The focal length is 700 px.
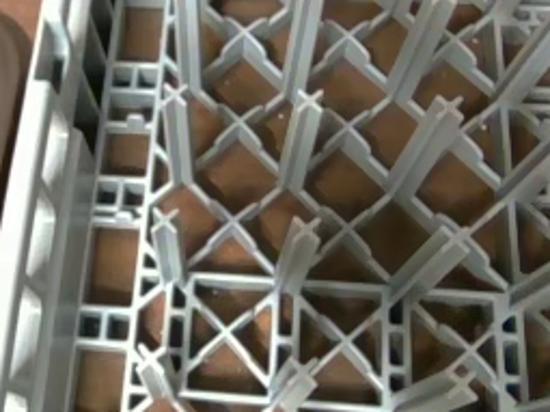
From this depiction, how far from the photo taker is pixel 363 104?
0.382m

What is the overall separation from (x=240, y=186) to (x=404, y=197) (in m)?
0.079

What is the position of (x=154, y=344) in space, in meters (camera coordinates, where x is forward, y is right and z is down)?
(0.323, -0.057, 0.065)

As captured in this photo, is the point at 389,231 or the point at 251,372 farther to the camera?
the point at 389,231

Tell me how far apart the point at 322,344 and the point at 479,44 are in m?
0.185

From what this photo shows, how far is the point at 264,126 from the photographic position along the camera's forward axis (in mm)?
374

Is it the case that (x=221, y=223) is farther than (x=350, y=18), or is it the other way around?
(x=350, y=18)

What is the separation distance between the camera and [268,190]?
36.1 cm

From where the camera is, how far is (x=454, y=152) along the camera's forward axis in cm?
37.5

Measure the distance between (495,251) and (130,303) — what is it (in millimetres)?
177

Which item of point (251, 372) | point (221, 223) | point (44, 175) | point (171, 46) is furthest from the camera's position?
point (171, 46)

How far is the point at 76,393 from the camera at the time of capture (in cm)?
31.5

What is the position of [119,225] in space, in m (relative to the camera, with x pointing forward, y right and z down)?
(0.344, -0.078, 0.010)

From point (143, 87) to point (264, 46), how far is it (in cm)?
6.9

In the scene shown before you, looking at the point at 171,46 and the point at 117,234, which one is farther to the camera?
the point at 171,46

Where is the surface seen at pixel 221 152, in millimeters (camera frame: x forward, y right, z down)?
(362, -28, -27)

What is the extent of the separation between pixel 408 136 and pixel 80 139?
0.550 feet

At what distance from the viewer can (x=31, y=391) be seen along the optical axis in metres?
0.261

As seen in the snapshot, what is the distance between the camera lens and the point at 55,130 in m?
0.287

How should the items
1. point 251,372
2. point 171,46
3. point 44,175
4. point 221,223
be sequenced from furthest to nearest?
point 171,46 → point 221,223 → point 251,372 → point 44,175

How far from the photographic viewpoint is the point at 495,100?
0.379 meters

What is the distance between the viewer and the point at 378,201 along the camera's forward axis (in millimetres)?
353

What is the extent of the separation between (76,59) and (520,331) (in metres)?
0.235
